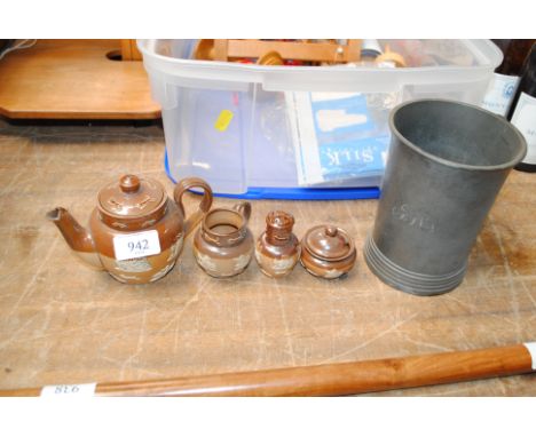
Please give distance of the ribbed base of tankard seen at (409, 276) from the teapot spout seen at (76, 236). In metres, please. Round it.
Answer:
0.29 metres
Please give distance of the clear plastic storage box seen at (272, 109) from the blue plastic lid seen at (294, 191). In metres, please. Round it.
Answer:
0.09 metres
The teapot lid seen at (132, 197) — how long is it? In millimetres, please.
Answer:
54 millimetres
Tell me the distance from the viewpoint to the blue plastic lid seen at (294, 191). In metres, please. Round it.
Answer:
0.74 metres
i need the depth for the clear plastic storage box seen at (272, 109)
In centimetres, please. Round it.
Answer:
75 centimetres
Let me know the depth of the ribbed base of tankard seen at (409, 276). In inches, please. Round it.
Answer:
25 inches
